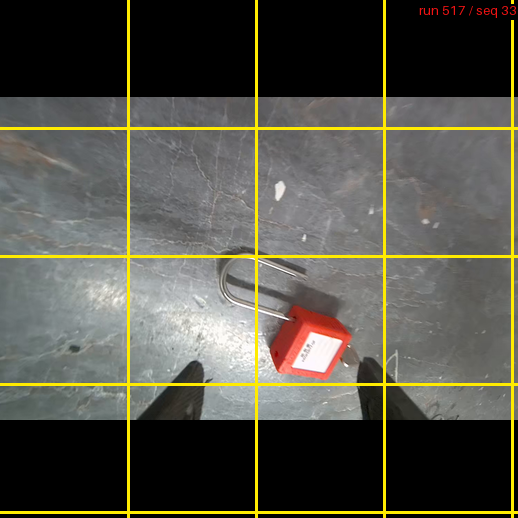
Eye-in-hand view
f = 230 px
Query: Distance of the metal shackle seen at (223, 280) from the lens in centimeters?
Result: Looks like 14.3 centimetres.
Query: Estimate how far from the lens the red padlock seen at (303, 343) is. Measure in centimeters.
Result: About 15.4 centimetres from the camera.
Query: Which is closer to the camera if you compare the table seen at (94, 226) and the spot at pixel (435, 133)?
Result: The table seen at (94, 226) is nearer.
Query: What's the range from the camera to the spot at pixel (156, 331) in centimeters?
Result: Somewhere near 14.4 centimetres.
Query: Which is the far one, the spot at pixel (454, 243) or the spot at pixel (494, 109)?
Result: Farther: the spot at pixel (454, 243)
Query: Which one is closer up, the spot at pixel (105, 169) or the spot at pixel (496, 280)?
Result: Closer: the spot at pixel (105, 169)
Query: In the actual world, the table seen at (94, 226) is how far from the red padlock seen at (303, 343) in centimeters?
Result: About 13.1 centimetres, straight-line.
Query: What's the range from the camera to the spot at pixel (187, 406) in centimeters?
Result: 8.7 centimetres.
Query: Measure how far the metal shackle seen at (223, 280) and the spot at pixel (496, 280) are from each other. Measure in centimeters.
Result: Estimated: 30.6 centimetres.
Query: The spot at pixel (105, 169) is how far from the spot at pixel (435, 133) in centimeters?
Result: approx 20.0 centimetres
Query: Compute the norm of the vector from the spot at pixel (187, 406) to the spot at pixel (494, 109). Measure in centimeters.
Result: That's roughly 26.4 centimetres.
